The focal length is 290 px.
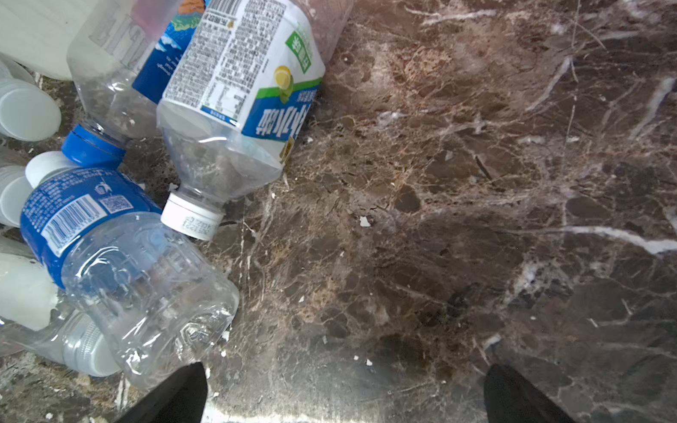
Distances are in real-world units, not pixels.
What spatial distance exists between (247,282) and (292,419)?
0.083 m

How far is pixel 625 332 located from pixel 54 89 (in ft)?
1.510

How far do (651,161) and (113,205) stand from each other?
0.997 ft

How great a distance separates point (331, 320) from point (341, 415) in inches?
1.97

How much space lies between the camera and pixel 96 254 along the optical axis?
150mm

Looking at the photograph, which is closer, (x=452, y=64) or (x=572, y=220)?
(x=572, y=220)

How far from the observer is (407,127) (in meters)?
0.192

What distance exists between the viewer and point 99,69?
180 mm

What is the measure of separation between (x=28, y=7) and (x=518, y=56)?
1.046 ft

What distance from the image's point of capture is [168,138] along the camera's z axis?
0.159m

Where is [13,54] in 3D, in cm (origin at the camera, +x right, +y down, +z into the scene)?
(-25.0, -11.4, 22.8)

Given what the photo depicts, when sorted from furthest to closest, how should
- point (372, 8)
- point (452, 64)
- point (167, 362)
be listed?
point (372, 8) > point (452, 64) > point (167, 362)

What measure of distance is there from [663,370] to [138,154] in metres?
0.358

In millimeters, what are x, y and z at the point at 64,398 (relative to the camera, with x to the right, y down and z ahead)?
(-197, 126, 207)

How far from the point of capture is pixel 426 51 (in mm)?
200

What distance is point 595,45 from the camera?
0.177 meters

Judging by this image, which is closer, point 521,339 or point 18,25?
point 521,339

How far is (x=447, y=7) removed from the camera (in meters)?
0.203

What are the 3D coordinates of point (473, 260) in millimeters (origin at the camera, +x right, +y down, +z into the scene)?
(80, 27, 168)

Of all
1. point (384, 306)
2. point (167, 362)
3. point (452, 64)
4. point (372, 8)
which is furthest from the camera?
point (372, 8)

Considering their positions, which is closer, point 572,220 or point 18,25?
point 572,220

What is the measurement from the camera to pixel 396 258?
6.98 inches

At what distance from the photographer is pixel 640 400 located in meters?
0.139
